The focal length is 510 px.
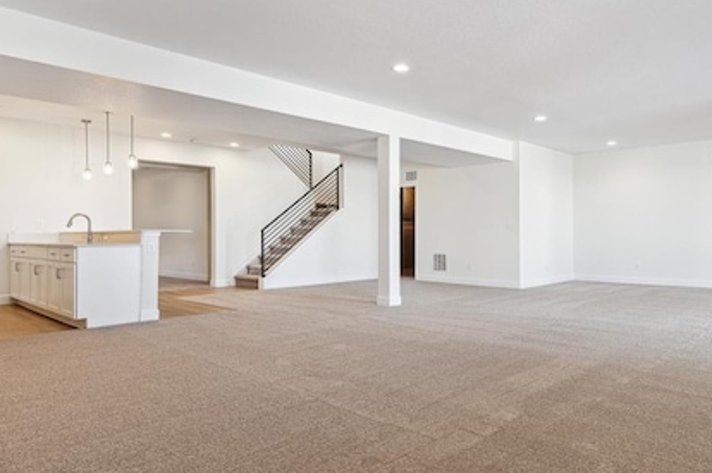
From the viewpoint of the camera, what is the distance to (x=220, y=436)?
9.12ft

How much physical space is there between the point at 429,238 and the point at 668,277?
5.10 metres

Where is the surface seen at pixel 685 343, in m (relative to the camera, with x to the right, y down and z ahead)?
(3.13, 1.02, 4.40)

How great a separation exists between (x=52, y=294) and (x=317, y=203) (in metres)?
6.41

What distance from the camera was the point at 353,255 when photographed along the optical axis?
12.0 m

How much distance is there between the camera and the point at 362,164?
1219 cm

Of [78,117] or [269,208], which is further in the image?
[269,208]

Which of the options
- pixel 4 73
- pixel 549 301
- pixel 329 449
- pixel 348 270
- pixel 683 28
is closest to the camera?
pixel 329 449

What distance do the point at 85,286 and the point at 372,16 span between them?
4479 mm

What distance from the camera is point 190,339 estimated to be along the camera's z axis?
215 inches

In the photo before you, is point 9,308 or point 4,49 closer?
point 4,49

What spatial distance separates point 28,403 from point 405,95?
205 inches

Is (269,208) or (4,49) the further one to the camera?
(269,208)

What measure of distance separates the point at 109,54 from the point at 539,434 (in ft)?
16.2

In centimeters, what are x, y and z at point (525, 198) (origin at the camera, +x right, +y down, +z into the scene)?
(337, -74, 968)

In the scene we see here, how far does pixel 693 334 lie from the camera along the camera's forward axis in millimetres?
4771

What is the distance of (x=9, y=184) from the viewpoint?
9054mm

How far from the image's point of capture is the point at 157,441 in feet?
9.08

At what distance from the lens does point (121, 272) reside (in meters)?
6.64

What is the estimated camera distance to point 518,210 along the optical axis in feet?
31.3

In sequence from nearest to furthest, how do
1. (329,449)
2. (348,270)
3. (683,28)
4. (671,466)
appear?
(671,466)
(329,449)
(683,28)
(348,270)

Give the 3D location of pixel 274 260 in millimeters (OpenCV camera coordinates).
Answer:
(-1636, 519, 11034)

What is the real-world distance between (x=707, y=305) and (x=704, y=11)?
4634mm
